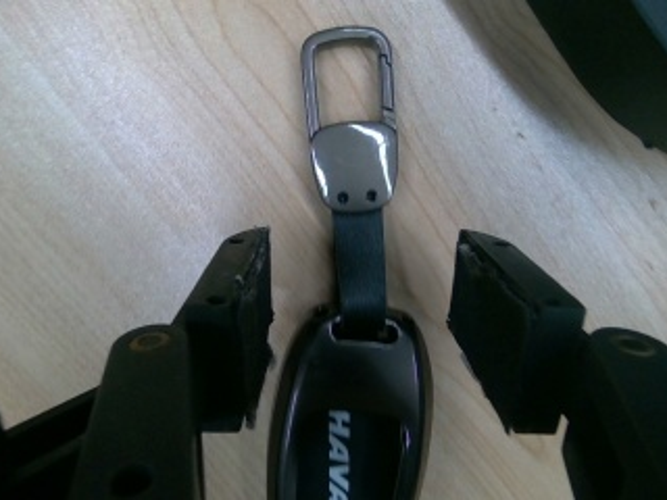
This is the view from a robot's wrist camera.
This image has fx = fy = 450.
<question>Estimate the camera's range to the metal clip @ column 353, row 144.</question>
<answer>~10.6 cm</answer>
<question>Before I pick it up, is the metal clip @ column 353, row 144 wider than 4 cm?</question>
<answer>nope</answer>
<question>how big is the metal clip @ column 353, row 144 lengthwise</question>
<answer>~4.4 cm</answer>
